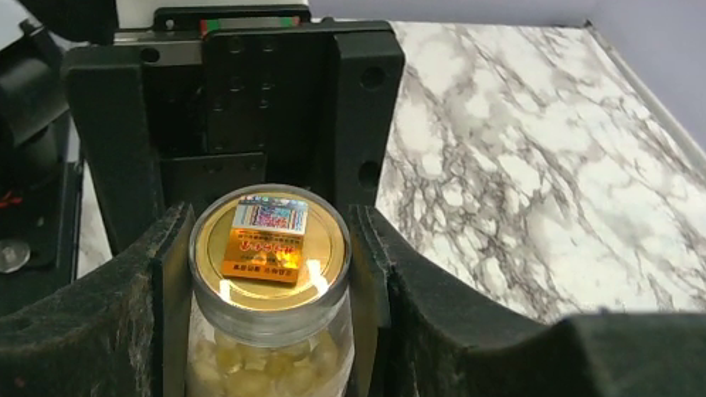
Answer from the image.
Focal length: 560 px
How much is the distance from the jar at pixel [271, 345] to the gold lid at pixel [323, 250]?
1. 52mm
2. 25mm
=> 2
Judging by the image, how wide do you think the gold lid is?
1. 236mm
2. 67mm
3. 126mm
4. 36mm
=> 4
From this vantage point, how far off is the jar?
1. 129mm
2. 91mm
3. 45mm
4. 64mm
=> 1
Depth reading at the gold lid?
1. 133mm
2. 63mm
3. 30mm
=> 1
